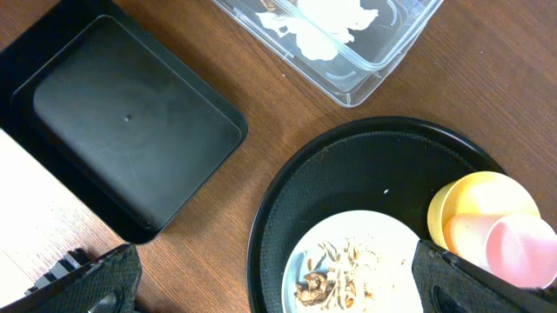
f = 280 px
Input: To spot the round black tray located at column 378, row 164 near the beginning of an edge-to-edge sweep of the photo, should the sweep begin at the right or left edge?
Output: right
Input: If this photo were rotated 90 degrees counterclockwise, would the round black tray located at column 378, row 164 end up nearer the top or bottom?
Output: top
